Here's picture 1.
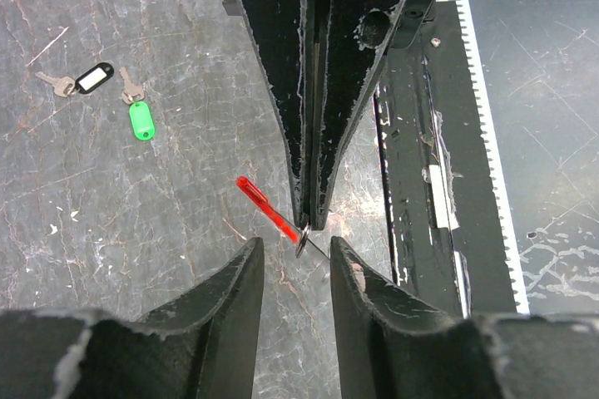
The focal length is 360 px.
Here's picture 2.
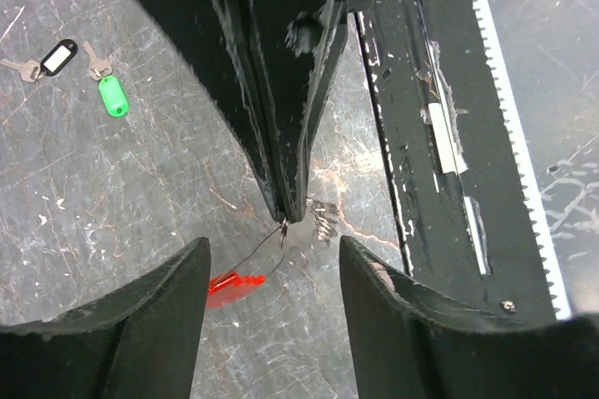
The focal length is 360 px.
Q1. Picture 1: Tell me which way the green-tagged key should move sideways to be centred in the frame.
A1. Right

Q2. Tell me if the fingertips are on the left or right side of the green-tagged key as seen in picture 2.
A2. Right

